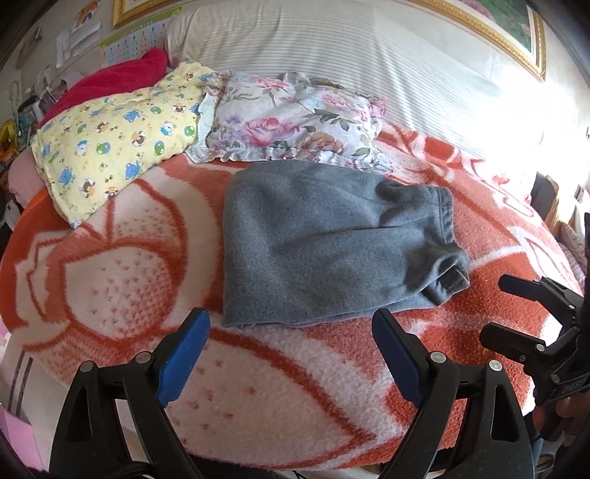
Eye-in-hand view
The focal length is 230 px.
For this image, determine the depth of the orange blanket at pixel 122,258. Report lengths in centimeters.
25.6
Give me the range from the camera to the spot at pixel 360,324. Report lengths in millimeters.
235
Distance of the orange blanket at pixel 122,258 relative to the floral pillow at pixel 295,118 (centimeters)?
42.1
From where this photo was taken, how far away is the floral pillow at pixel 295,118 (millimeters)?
432
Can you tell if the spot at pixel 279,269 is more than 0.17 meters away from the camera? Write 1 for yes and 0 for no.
1
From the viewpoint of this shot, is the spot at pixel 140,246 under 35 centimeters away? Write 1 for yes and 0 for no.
1
